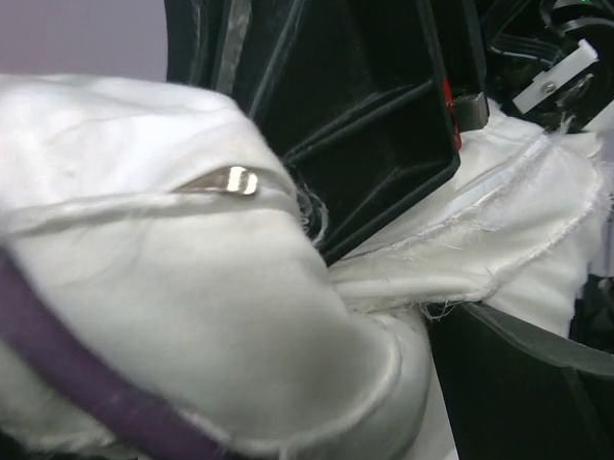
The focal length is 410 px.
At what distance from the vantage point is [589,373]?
6.0cm

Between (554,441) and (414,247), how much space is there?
0.054 metres

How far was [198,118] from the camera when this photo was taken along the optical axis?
0.218 ft

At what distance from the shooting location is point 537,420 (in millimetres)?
71

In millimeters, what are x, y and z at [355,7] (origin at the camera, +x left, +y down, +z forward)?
(-10, -44, 80)

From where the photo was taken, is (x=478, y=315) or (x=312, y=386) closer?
(x=312, y=386)

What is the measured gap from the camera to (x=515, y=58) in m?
0.152

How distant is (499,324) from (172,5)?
96mm

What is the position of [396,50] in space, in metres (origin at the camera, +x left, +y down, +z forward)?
(-0.019, -0.037, 0.083)

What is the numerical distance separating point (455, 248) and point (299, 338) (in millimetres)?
66

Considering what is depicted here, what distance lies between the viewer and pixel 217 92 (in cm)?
7.2

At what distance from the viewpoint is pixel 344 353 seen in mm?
76

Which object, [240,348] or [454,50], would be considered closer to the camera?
[240,348]

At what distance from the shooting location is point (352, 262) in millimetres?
98

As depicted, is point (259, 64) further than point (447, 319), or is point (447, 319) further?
point (447, 319)

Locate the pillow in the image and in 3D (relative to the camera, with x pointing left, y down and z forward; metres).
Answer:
(188, 295), at (0.017, 0.010, 0.059)

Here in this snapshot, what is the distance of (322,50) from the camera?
0.264ft

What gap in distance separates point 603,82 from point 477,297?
11.2 cm
